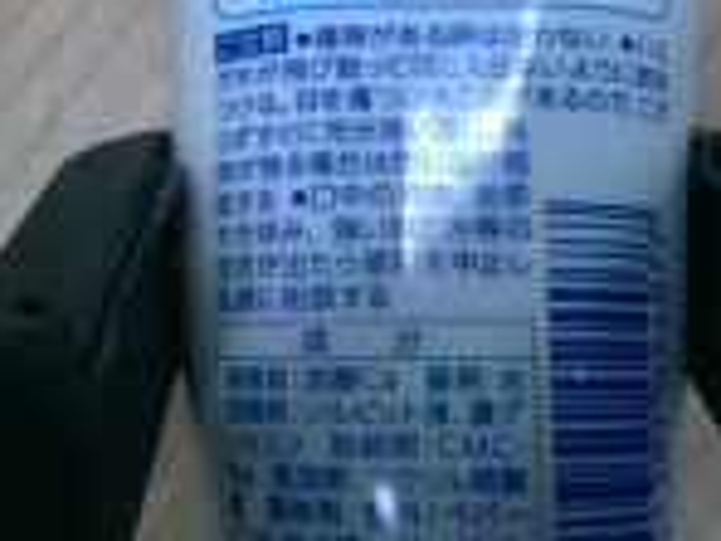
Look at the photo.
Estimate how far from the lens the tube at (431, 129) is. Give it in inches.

3.4 in

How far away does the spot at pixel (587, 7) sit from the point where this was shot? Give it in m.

0.090 m

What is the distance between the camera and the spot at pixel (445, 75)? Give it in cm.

8.8 cm

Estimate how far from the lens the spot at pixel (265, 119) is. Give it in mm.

90 mm

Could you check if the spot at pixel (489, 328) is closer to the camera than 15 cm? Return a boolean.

True

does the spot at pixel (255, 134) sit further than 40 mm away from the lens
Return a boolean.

True

